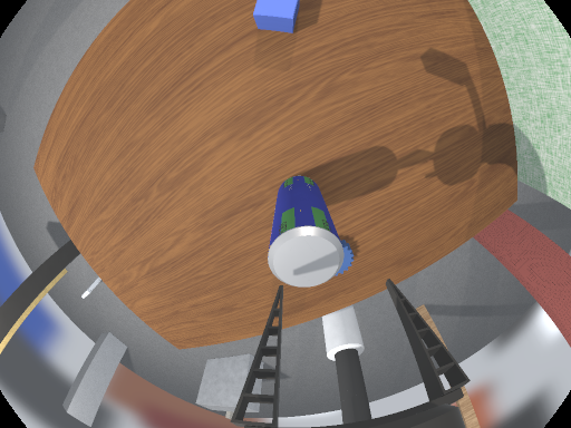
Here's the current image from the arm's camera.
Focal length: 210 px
Find the depth of the block seen at <277, 15>. Measure in feet. Use a full sentence. -> The camera sees the block seen at <277, 15> at a depth of 0.4 feet.
does the point at <190, 358> sit closer to the lens than the can seen at <303, 235> does
Reply YES or NO. -> NO
Is the point at <410, 163> nearer than 0.42 feet to the camera or not? Reply YES or NO. -> NO
Please tell me whether the point at <239, 366> or the point at <223, 307> is farther from the camera. Use a full sentence. -> Of the point at <239, 366> and the point at <223, 307>, the more distant from the viewpoint is the point at <239, 366>.
